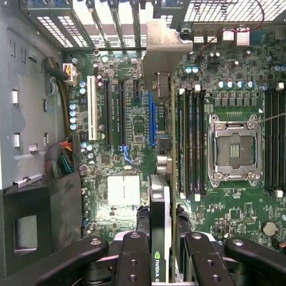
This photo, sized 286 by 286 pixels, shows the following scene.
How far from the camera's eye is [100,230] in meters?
0.335

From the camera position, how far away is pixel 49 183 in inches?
8.89

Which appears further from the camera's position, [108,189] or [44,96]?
[108,189]

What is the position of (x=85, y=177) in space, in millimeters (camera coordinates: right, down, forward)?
(-82, 49, 332)

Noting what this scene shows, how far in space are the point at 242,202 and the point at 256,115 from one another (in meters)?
0.127

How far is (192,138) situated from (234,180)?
8.6 centimetres

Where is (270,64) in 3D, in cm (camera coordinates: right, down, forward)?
(18.0, -11.1, 32.4)

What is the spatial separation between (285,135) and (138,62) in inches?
9.15

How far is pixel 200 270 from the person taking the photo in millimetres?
77

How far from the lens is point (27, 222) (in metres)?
0.203

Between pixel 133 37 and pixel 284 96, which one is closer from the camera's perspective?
pixel 133 37

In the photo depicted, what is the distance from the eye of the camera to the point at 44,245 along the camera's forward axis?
0.215 m

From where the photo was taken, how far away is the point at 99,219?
335mm

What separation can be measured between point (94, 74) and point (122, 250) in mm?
279

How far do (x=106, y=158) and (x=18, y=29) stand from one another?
0.180 m

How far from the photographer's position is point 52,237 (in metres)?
0.224

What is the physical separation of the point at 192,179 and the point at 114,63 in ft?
0.637

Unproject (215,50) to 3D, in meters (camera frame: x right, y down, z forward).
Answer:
(0.100, -0.128, 0.321)

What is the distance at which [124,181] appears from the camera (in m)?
0.328

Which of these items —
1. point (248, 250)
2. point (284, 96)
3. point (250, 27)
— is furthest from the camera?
point (284, 96)

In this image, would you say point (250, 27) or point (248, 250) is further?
point (250, 27)

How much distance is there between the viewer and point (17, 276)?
0.244ft

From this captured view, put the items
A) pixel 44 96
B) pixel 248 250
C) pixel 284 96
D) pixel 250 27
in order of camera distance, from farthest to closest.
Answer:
pixel 284 96, pixel 250 27, pixel 44 96, pixel 248 250
